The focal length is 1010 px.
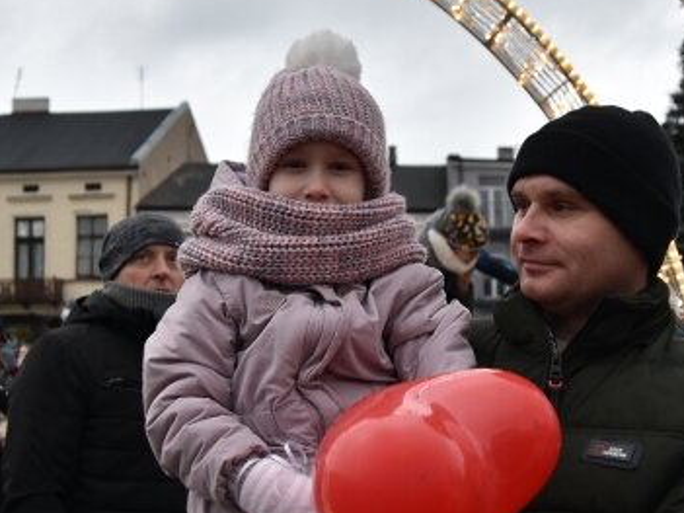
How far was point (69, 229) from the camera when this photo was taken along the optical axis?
1564 inches

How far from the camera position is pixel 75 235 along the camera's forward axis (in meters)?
39.7

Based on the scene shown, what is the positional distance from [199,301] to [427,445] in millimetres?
608

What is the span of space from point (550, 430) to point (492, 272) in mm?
2705

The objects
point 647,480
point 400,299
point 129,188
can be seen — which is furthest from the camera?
point 129,188

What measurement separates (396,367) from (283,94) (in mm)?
580

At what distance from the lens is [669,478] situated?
151 cm

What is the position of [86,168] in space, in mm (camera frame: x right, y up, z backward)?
(-9968, 3436, -39429)

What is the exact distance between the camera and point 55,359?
9.31 ft

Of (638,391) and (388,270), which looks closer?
(638,391)

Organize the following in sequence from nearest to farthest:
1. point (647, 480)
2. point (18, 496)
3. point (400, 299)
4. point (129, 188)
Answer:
point (647, 480)
point (400, 299)
point (18, 496)
point (129, 188)

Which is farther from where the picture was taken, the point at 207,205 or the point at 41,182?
the point at 41,182

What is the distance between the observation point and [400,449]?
4.35 feet

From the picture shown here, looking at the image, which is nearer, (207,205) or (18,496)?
(207,205)

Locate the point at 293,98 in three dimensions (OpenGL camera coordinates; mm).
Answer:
(-94, 308, -1958)

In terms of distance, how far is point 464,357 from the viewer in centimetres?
175

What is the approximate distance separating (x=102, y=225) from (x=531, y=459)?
3941cm

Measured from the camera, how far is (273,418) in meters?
1.71

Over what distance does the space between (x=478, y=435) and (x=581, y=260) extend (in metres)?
0.46

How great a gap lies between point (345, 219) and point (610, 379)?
0.55 metres

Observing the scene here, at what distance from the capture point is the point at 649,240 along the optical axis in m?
1.69

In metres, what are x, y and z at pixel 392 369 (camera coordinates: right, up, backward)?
(0.09, -0.20, -1.82)

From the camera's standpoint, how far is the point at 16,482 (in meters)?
2.73
